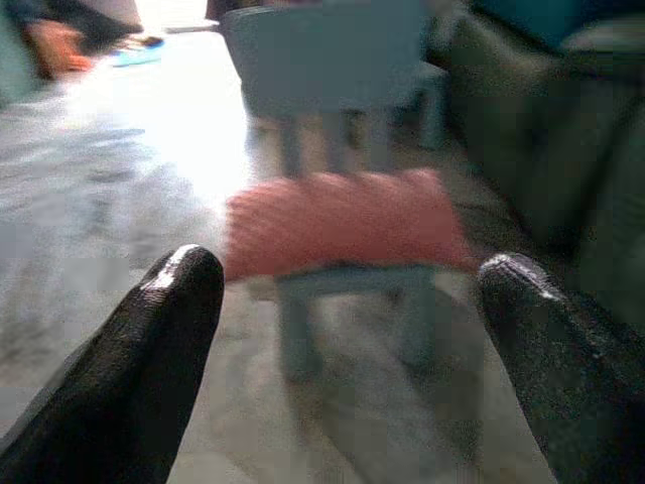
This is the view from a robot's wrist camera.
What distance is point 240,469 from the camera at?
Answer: roughly 78.4 centimetres
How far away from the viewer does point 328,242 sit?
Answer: roughly 67.5 centimetres
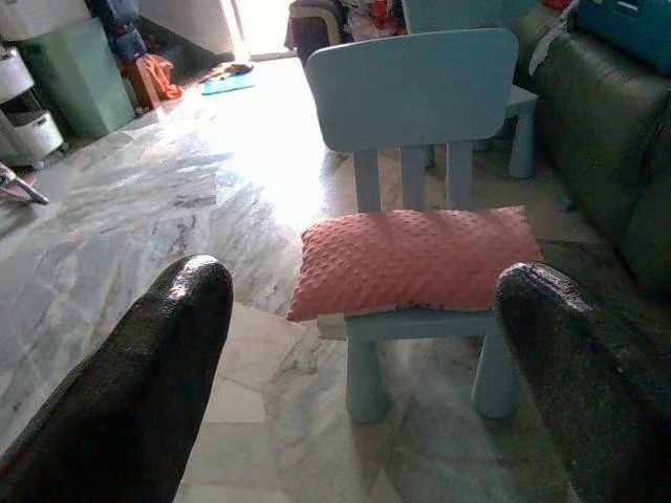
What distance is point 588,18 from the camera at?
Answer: roughly 123.1 centimetres
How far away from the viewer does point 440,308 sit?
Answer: roughly 67.9 centimetres
